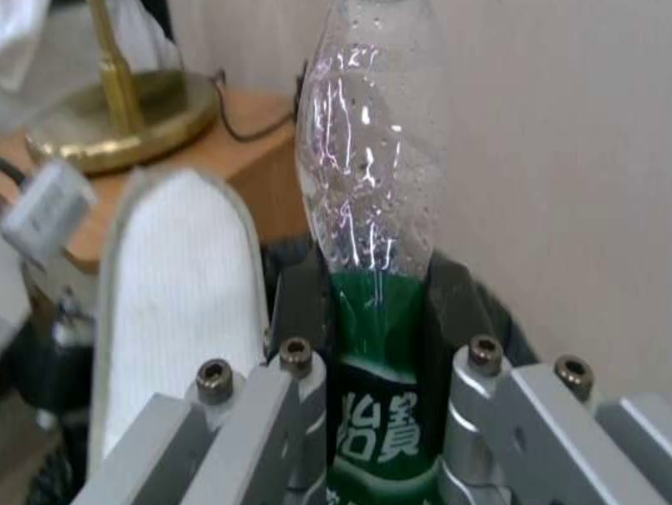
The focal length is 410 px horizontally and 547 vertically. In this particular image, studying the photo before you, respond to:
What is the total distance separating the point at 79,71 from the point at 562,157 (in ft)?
2.648

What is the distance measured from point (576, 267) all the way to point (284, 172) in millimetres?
368

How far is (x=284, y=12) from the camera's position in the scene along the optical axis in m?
0.639

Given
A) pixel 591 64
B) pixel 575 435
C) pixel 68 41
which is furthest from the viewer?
pixel 68 41

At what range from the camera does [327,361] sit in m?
0.092

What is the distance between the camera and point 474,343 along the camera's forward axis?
91 millimetres

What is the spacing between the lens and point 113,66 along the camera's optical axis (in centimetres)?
52.7

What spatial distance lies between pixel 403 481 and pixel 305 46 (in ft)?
1.996

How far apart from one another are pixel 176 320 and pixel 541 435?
20.1 centimetres

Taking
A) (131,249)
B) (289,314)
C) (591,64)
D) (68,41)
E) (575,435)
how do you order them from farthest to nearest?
(68,41) → (591,64) → (131,249) → (289,314) → (575,435)

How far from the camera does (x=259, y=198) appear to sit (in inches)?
19.70

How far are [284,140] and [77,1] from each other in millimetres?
542

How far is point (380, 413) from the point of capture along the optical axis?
0.345 ft

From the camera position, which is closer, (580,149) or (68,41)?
(580,149)

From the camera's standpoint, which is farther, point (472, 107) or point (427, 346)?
point (472, 107)

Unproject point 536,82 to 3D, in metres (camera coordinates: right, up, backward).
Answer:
(0.217, 0.138, -0.450)

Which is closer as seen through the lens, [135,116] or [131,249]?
[131,249]

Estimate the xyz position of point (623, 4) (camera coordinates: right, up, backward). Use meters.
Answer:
(0.262, 0.170, -0.381)

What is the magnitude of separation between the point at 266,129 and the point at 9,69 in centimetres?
47.6

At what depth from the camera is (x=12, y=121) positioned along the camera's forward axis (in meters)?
0.677

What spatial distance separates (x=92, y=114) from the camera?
0.524 metres

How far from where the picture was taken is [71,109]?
21.53 inches

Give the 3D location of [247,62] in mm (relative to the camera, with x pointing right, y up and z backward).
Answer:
(-160, 257, -740)
